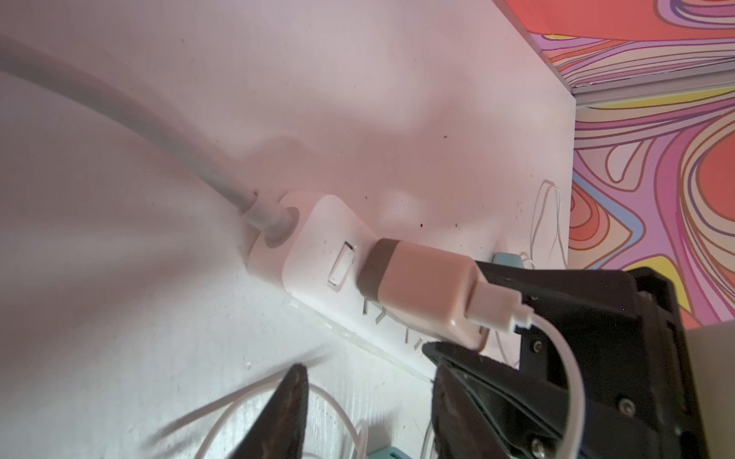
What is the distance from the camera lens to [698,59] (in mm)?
473

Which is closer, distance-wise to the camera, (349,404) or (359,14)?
(359,14)

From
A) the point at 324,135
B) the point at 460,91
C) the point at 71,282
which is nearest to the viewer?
the point at 71,282

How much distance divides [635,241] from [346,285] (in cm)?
69.4

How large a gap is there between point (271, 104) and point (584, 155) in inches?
28.22

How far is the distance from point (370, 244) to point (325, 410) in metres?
0.09

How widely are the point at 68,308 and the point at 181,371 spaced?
0.04 metres

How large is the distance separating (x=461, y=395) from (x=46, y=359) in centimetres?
11.2

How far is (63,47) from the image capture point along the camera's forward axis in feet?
0.26

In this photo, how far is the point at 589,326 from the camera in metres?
0.15

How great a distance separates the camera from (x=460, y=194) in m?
0.25

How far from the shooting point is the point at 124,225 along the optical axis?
0.09 meters

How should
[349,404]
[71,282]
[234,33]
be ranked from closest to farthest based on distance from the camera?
[71,282], [234,33], [349,404]

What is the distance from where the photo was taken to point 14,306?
0.08 m

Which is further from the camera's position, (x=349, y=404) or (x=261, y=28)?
(x=349, y=404)

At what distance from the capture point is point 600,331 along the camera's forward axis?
0.14 m

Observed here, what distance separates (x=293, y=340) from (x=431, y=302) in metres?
0.07

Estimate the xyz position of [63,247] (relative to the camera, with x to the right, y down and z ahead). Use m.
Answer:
(-0.084, 0.005, 0.085)

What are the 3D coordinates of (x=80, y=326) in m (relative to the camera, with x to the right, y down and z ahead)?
(-0.083, 0.026, 0.090)

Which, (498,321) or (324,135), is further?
(324,135)

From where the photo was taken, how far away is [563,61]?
490 millimetres

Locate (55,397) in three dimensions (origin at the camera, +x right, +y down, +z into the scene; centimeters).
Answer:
(-8.7, 4.4, 8.8)

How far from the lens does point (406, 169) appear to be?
0.20 meters
